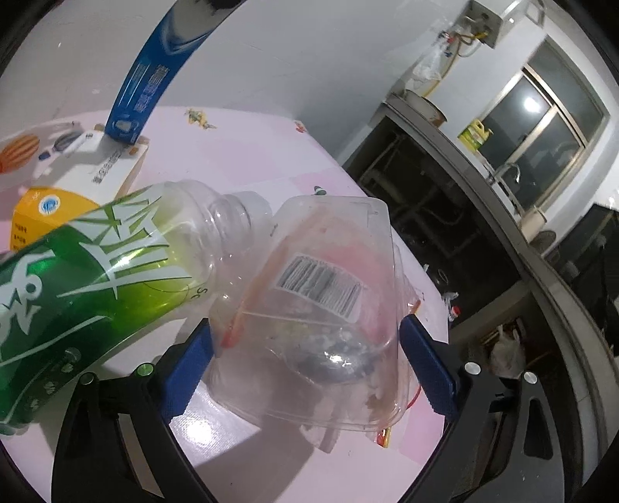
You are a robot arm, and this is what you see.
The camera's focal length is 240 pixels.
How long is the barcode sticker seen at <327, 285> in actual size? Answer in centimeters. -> 4.1
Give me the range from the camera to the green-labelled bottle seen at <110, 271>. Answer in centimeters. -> 6.8
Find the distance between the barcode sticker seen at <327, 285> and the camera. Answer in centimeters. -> 11.8
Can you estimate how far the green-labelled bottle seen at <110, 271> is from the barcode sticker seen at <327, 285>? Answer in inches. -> 3.9
